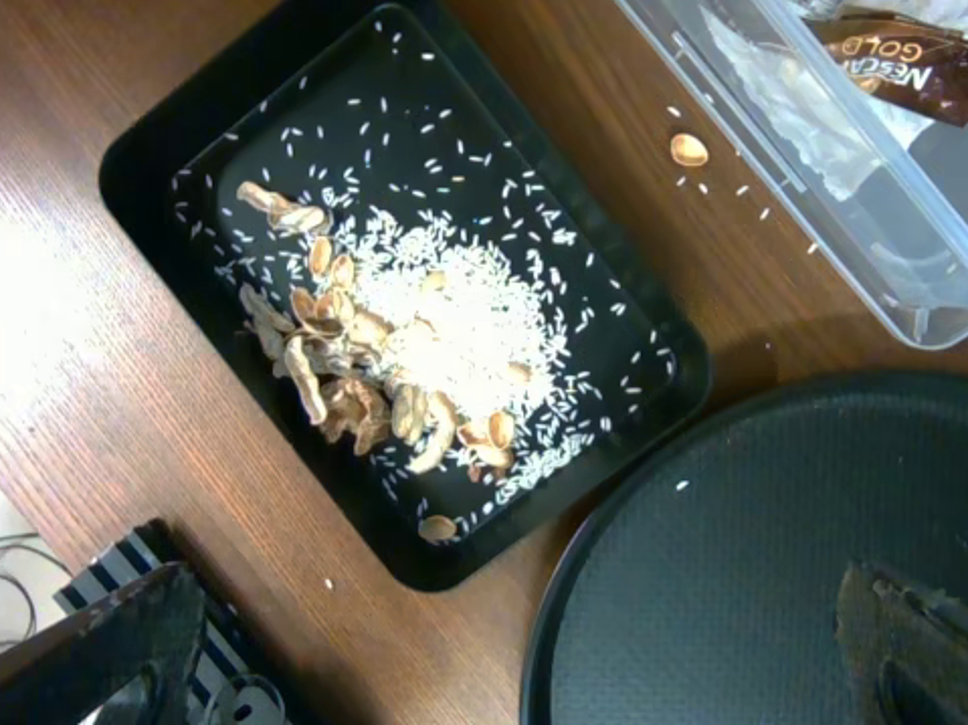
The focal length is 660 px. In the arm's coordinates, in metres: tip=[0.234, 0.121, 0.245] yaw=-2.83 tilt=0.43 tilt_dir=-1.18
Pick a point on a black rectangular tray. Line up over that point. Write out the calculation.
Black rectangular tray: at (287, 85)
Spot straight below the gripper: (539, 411)
Gap right in the picture: about -0.135 m
Gap up in the picture: about 0.172 m
Picture right, in the arm's axes = (cos(yaw), sin(yaw)) = (cos(-2.83), sin(-2.83)) = (-0.952, -0.307)
Picture up, in the arm's axes = (-sin(yaw), cos(yaw)) = (0.307, -0.952)
Move = gap right * picture right + gap up * picture up = -0.135 * (-0.952, -0.307) + 0.172 * (0.307, -0.952) = (0.181, -0.122) m
New position = tip + move = (0.234, 0.121) + (0.181, -0.122) = (0.415, -0.001) m
Distance to move = sqrt(0.181^2 + (-0.122)^2) = 0.218 m
Lined up to begin with (within 0.02 m)? 0.218 >= 0.02, so no
